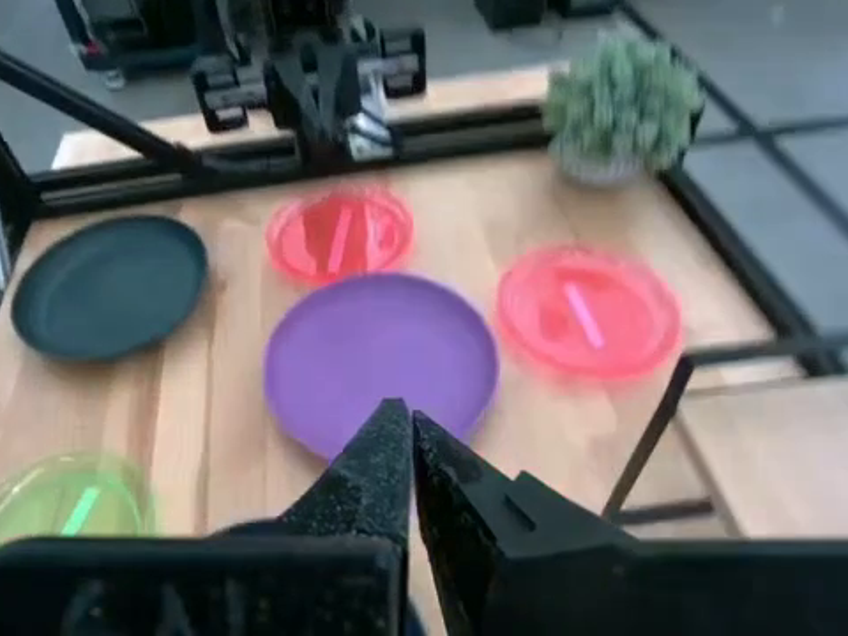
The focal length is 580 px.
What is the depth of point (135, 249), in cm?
60.9
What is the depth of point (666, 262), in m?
0.545
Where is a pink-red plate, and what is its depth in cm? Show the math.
Position in the image: (587, 311)
Endpoints: (499, 313), (679, 313)
Size in pixels = 679 - 499 = 180 px
True size ~ 15.6 cm
Depth = focal length * true size / size in pixels = 580 * 15.6 / 180 = 50.3 cm
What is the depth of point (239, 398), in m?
0.493
